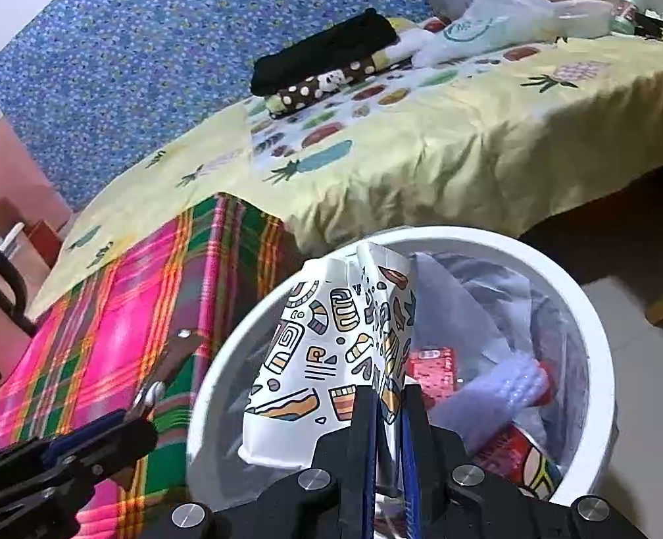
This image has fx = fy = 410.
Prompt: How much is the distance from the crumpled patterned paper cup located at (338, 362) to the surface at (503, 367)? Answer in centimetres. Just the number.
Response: 10.8

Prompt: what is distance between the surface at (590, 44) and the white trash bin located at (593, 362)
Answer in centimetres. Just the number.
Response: 85.1

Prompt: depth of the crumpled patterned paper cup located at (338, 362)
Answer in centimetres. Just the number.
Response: 13.6

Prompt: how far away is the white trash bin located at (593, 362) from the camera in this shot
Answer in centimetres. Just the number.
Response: 14.6

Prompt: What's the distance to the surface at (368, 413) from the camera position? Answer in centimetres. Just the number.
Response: 10.3

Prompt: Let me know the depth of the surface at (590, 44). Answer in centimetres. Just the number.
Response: 64.4

